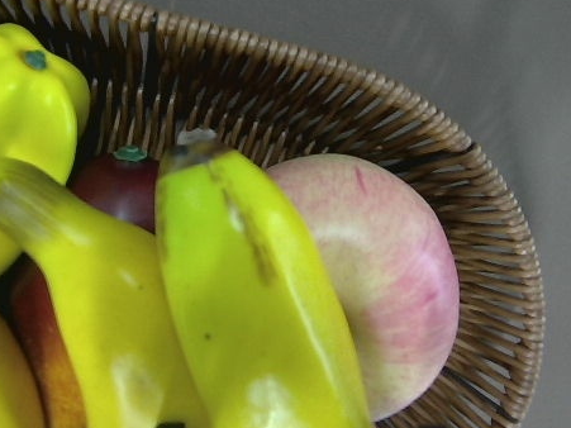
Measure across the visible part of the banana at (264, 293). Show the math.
Real span ≈ 3.5 cm
Endpoints: (175, 321), (326, 274)
Span in pixels = √((326 - 175)² + (321 - 274)²) = 158 px
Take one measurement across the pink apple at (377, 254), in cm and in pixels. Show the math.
Real span ≈ 7.2 cm
Endpoints: (336, 154), (431, 382)
Span in pixels = √((431 - 336)² + (382 - 154)²) = 247 px
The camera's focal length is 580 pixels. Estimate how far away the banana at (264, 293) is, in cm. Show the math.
Distance from the camera = focal length × real span / span in pixels = 580 × 3.5 / 158 = 12.8 cm
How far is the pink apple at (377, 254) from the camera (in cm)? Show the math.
Distance from the camera = focal length × real span / span in pixels = 580 × 7.2 / 247 = 16.9 cm
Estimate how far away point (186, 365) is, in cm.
12.8
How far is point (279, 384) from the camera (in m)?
0.118
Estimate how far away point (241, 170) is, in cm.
13.1
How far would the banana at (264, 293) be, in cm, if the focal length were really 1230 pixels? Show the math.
Distance from the camera = focal length × real span / span in pixels = 1230 × 3.5 / 158 = 27.2 cm
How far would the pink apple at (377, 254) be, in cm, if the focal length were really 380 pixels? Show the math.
Distance from the camera = focal length × real span / span in pixels = 380 × 7.2 / 247 = 11.1 cm
